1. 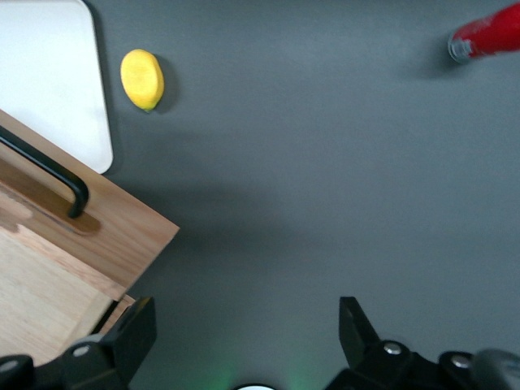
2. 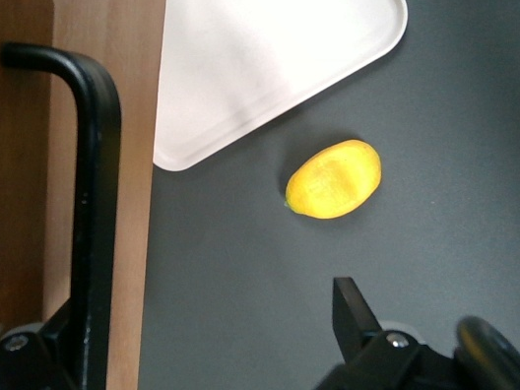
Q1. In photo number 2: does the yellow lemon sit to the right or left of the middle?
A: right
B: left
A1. A

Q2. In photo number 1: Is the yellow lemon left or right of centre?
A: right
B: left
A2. B

